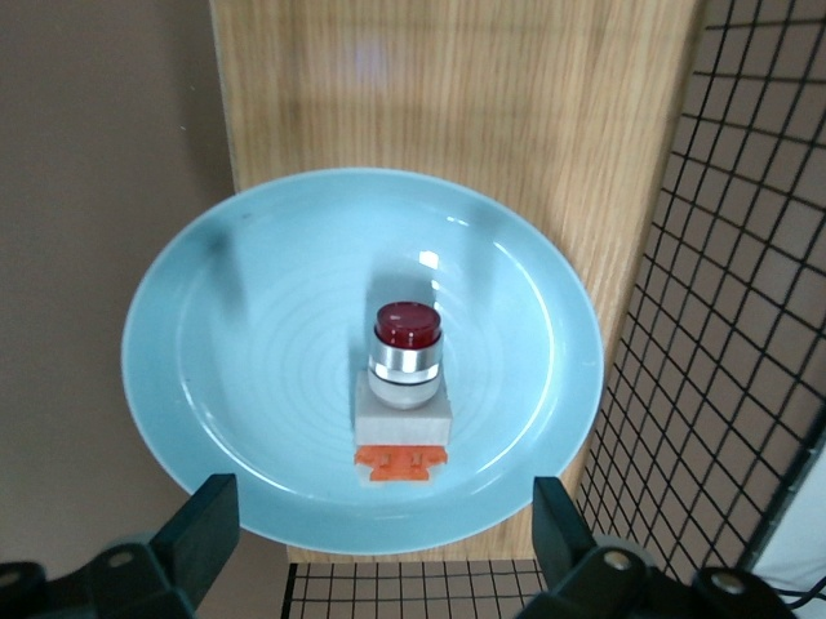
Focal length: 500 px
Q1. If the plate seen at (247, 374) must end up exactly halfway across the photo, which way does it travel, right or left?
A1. right

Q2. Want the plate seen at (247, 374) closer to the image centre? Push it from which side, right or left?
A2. left

